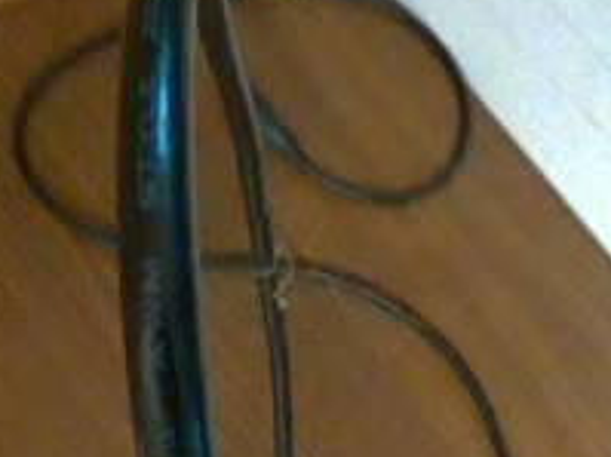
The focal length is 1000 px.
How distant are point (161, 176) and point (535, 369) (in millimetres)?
459

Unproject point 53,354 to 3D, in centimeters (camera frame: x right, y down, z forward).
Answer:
(-11.5, 5.7, 44.4)

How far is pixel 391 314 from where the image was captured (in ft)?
1.653

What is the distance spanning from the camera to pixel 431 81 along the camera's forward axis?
57.7 centimetres

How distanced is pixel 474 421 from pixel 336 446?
0.073 m

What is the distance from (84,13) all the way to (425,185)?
20.1 cm

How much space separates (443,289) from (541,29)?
0.139 meters

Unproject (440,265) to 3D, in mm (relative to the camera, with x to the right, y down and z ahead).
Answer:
(69, 20, 525)

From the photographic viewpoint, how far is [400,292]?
1.677 ft

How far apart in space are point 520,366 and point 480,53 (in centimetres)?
17.3

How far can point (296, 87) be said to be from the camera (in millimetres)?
549

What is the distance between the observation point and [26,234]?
0.467 meters

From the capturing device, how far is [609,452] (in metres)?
0.504

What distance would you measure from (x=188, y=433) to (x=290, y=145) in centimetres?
45.7

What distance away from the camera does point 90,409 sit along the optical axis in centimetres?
43.8

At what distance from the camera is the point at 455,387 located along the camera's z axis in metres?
0.496

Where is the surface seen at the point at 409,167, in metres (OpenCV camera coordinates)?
(0.054, -0.031, 0.547)

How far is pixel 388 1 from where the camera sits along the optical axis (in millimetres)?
593
